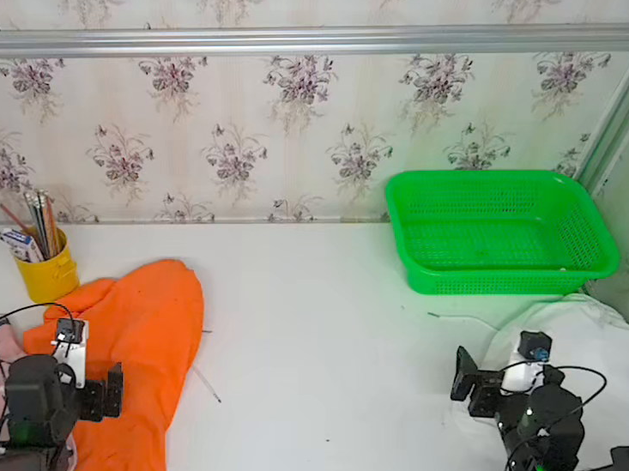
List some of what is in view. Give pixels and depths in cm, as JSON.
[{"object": "green plastic basket", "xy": [459, 233], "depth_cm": 122.7}]
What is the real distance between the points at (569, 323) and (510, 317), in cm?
9.2
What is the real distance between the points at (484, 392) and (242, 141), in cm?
60.7
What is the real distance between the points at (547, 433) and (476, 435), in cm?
24.3
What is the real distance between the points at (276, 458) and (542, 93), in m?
0.762
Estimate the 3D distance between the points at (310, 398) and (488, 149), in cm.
58.5
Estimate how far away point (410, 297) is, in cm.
113.0
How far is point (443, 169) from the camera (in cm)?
118.7
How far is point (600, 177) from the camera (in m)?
1.159
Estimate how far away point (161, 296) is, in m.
1.047
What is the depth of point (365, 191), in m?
1.228
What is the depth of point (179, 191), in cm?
122.3
